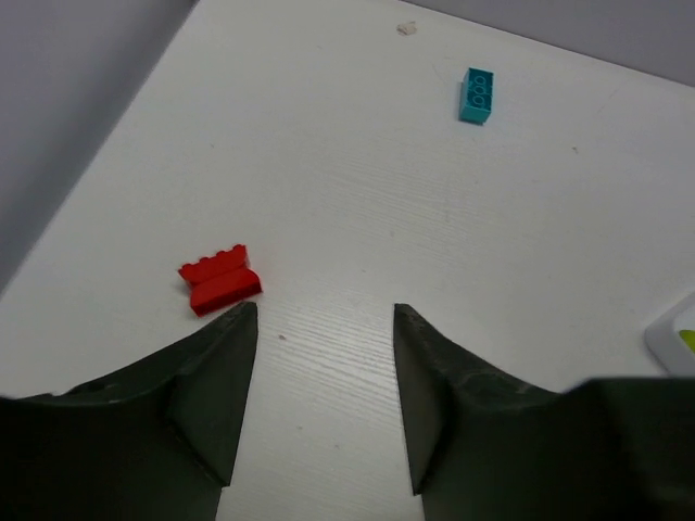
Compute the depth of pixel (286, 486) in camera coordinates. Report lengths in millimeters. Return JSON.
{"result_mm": 341}
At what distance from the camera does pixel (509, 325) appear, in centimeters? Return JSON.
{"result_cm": 41.3}
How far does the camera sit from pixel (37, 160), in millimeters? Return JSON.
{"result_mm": 416}
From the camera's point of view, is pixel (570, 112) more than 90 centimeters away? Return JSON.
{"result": false}
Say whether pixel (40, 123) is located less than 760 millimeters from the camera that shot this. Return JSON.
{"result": true}
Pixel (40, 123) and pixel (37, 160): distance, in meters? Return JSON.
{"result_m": 0.036}
